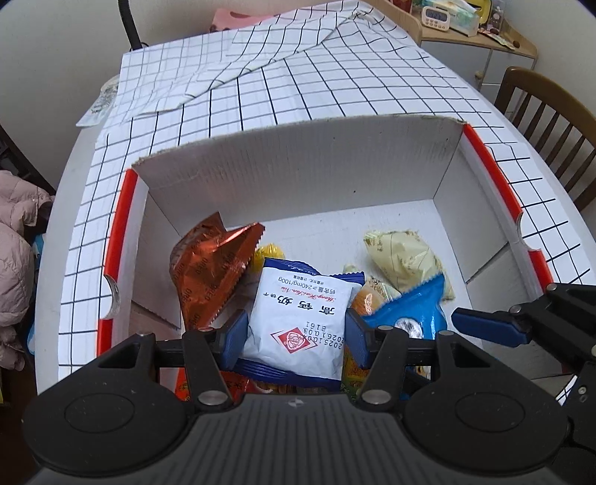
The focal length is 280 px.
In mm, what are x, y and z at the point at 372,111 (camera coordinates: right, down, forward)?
(110, -194, 352)

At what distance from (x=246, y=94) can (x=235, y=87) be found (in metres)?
0.04

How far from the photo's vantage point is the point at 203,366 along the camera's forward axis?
0.07 metres

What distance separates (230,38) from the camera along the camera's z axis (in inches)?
19.36

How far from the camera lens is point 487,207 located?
17.8 centimetres

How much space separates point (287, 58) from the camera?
0.45 metres

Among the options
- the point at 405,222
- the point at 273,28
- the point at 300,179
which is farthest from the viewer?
the point at 273,28

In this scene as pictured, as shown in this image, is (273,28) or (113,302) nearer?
(113,302)

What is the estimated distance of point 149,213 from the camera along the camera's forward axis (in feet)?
0.69

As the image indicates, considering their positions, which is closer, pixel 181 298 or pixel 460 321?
pixel 460 321

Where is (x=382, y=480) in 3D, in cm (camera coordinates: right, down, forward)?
(1.5, 4.1, 3.5)

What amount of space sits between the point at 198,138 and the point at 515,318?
1.304 feet

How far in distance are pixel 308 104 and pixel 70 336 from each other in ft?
1.44

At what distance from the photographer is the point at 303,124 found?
0.609 ft

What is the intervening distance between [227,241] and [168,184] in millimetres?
88

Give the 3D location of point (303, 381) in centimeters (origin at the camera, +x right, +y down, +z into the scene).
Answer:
(0.4, 6.9, 13.3)

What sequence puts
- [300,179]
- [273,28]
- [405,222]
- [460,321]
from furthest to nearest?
[273,28] > [405,222] > [300,179] > [460,321]

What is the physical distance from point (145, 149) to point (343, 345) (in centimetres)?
38.6

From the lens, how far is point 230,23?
21.84 inches

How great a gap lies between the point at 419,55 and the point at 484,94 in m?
0.41

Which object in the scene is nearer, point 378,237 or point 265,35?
point 378,237

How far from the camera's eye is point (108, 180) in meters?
0.34

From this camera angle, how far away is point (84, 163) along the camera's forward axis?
36.8cm
